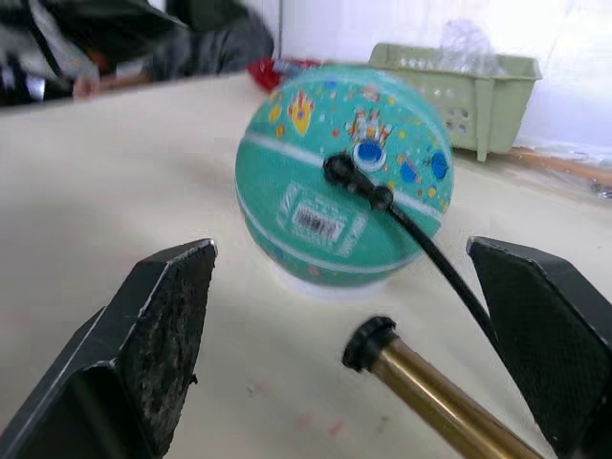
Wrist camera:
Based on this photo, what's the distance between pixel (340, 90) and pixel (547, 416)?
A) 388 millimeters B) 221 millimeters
B
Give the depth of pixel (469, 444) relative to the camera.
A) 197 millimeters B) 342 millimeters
A
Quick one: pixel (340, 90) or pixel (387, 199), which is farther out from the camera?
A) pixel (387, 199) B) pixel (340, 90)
B
